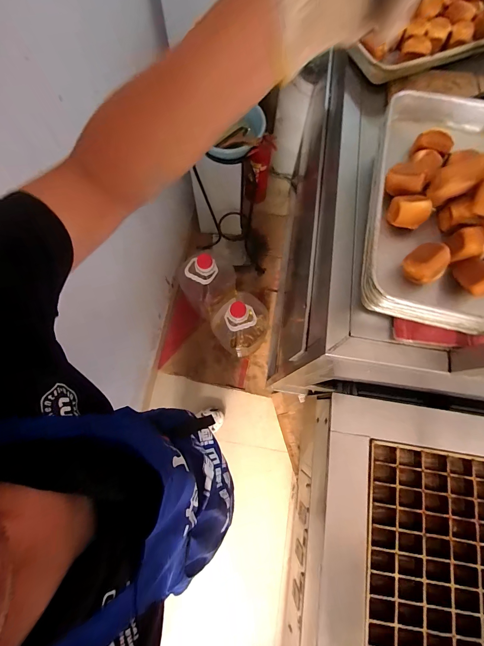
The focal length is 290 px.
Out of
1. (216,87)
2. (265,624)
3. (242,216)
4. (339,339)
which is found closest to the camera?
(216,87)

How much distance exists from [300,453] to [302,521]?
28.9 cm

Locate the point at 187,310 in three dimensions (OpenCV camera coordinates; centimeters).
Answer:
(-26.7, -5.9, 140.0)

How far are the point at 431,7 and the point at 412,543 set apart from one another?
3.984 ft

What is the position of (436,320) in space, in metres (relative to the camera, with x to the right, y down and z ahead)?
(0.292, -0.004, 0.430)

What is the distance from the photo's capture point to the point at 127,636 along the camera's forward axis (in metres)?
0.22

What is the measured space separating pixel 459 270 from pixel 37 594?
23.23 inches

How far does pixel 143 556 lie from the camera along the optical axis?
25.8 centimetres

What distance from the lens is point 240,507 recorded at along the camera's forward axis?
4.393 ft

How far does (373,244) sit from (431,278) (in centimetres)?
10.0

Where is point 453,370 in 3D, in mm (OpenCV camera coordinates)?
(339, 75, 459)

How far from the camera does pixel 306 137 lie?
141.4 cm

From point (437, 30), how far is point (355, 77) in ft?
0.58

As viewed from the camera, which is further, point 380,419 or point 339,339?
point 380,419

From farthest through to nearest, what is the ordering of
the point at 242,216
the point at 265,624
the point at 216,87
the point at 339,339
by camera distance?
the point at 242,216 > the point at 265,624 > the point at 339,339 > the point at 216,87

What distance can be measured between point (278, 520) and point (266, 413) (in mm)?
462

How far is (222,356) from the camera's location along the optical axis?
1.47 metres

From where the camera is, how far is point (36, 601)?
0.18 metres

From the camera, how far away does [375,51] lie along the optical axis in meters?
0.60

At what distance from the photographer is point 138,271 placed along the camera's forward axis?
42.47 inches

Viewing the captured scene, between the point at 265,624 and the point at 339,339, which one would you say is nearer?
the point at 339,339

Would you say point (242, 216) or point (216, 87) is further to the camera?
point (242, 216)

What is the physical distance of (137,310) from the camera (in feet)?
3.75
